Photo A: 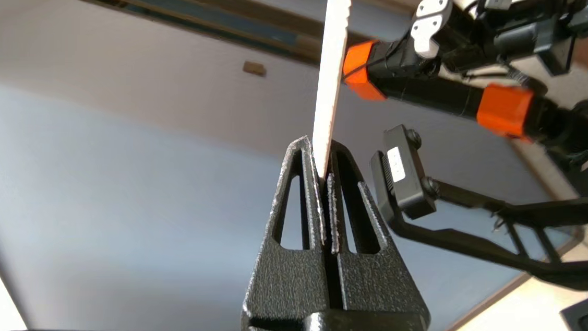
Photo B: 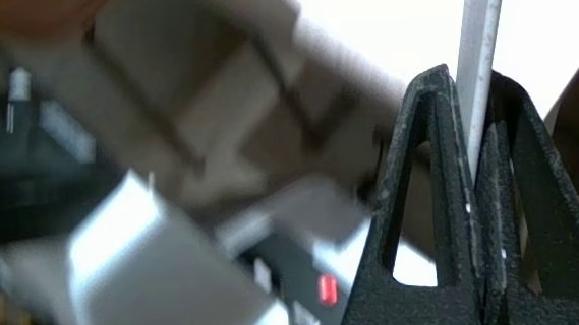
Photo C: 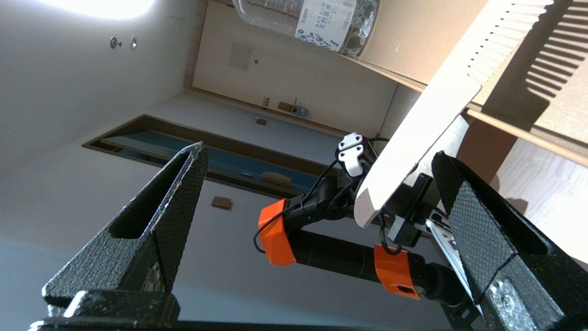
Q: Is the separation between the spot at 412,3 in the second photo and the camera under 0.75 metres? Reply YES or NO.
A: YES.
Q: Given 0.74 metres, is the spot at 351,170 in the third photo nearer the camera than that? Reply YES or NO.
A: YES.
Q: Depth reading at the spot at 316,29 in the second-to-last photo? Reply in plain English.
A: The distance from the camera to the spot at 316,29 in the second-to-last photo is 0.48 metres.
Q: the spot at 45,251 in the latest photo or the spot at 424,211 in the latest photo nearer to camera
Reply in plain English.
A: The nearer to the camera, of the spot at 45,251 in the latest photo and the spot at 424,211 in the latest photo, is the spot at 424,211 in the latest photo.
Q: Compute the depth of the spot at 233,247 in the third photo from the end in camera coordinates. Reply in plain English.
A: The camera is separated from the spot at 233,247 in the third photo from the end by 1.24 metres.
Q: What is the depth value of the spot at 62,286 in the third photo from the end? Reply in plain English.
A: Along the camera's viewing axis, the spot at 62,286 in the third photo from the end is 1.34 metres out.
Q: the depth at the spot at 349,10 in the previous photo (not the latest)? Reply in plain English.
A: Seen from the camera, the spot at 349,10 in the previous photo (not the latest) lies at a depth of 0.48 metres.
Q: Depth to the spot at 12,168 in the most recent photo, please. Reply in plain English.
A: The spot at 12,168 in the most recent photo appears at a camera distance of 1.11 metres.
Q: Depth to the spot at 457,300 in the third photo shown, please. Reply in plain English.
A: The spot at 457,300 in the third photo shown has a depth from the camera of 0.62 metres.
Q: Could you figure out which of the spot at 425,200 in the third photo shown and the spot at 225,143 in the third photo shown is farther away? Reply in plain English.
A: Of the spot at 425,200 in the third photo shown and the spot at 225,143 in the third photo shown, the one with the larger depth is the spot at 225,143 in the third photo shown.
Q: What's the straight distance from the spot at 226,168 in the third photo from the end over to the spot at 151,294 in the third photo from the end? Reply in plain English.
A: The distance of the spot at 226,168 in the third photo from the end from the spot at 151,294 in the third photo from the end is about 0.78 metres.
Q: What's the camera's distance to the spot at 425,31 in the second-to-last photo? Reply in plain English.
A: The estimated depth of the spot at 425,31 in the second-to-last photo from the camera is 0.45 metres.
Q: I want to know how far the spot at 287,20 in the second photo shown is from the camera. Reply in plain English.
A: The distance between the lens and the spot at 287,20 in the second photo shown is 0.51 metres.
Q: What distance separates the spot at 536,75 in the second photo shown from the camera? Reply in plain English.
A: In camera coordinates, the spot at 536,75 in the second photo shown has a depth of 0.40 metres.
